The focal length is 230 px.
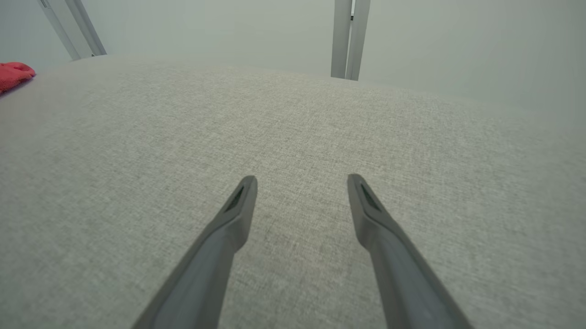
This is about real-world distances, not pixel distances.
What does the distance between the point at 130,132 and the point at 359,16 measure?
20.11 inches

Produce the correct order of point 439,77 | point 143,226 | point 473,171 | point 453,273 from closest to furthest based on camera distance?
point 453,273 → point 143,226 → point 473,171 → point 439,77

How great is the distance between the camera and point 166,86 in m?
0.26

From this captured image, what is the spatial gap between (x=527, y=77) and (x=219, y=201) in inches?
24.44

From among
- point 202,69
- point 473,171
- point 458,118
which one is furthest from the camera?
point 202,69

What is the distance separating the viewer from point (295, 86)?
0.25 m

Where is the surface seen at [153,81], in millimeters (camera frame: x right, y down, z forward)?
(-175, -103, 279)

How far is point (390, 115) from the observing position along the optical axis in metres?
0.20

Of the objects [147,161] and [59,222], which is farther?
[147,161]

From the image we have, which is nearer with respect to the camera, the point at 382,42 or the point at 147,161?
the point at 147,161

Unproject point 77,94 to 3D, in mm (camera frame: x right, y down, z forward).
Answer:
(-264, -85, 266)

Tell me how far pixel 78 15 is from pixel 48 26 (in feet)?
0.40

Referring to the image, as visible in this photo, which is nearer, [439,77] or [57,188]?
[57,188]

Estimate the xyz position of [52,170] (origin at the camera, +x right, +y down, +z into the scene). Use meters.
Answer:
(-0.179, 0.005, 0.160)

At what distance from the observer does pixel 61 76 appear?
336 mm

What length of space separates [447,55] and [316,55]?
29.8cm

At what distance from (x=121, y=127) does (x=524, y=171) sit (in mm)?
312

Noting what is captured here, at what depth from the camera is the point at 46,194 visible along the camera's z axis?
0.467ft

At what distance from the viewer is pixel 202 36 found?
2.323 feet

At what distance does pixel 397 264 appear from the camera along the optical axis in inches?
2.57

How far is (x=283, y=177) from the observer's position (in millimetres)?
143

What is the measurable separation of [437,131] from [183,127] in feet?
0.69

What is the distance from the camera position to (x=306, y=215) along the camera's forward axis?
122 mm
